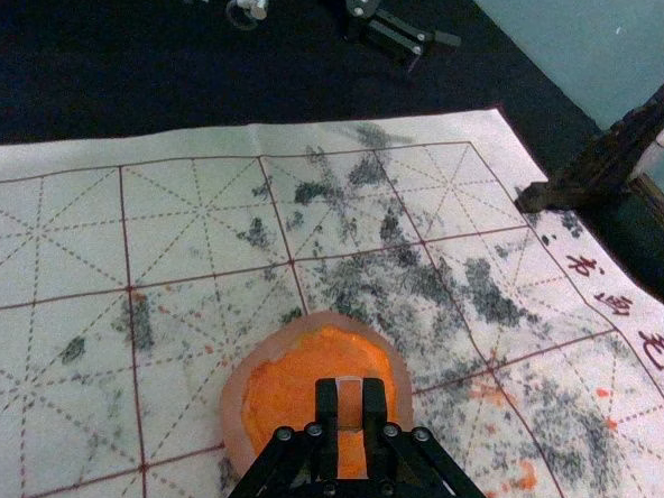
- From the viewpoint of this shot, is the spot at pixel x=497, y=111 under 80 cm away?
- Yep.
- Please report the distance between the lens and the spot at pixel x=131, y=132. Roughly is fine.
- Around 33 cm.
- The spot at pixel x=577, y=271 or the spot at pixel x=264, y=306, which one's closer?
- The spot at pixel x=264, y=306.
- How far away does the spot at pixel x=49, y=481 sit from the point where this was shot? Roughly is fine.
- Around 20 cm.
- How far from the camera would you say the spot at pixel x=513, y=183 is? Roughly is fine.
- Around 38 cm.
- What depth would a depth sensor at the camera report for the spot at pixel x=265, y=109? Roughly is fine.
- Around 38 cm.
